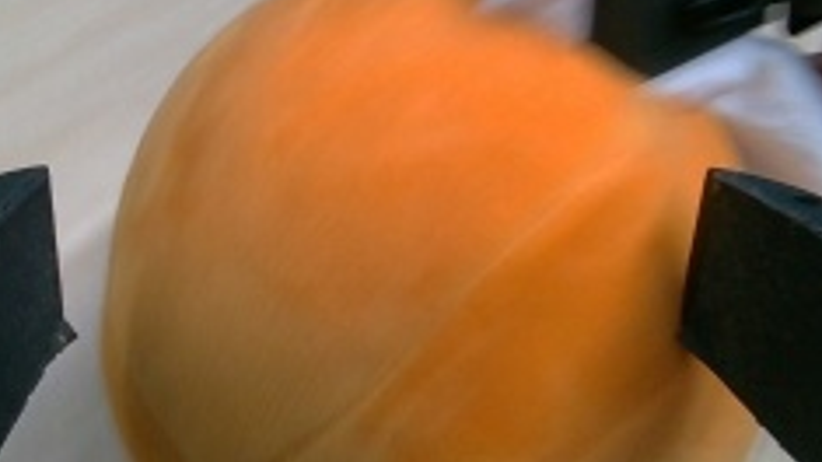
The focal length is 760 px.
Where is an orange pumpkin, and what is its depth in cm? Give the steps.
Position in the image: (404, 274)
Opposite edges: (110, 269), (683, 269)
Apparent size = 683 - 110 = 573 px
Physical size ≈ 7.4 cm
Depth = focal length * physical size / apparent size = 760 * 7.4 / 573 = 9.8 cm
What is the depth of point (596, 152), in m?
0.096
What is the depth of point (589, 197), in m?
0.094
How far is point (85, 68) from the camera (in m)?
0.250
